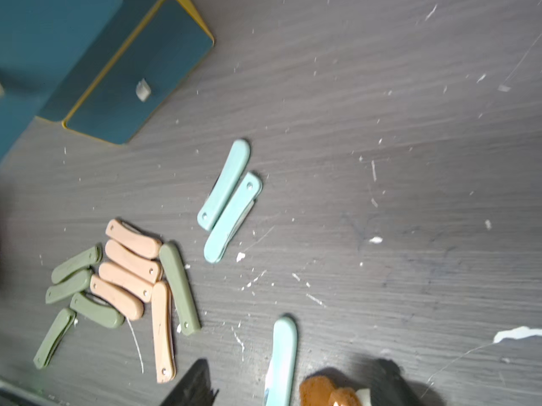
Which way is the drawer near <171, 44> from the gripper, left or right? Left
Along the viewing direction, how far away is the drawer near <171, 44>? 0.314 m
